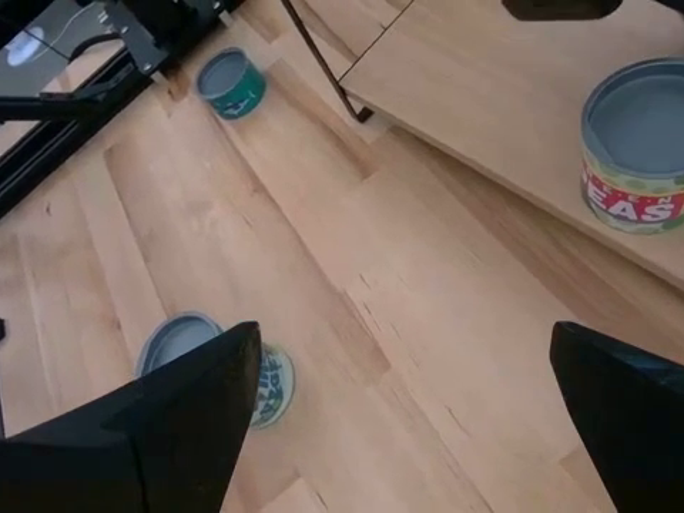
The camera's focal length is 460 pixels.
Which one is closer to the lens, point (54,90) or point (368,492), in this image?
point (368,492)
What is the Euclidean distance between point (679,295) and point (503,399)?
4.7 in
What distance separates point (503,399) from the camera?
10.8 in
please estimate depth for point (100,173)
21.6 in
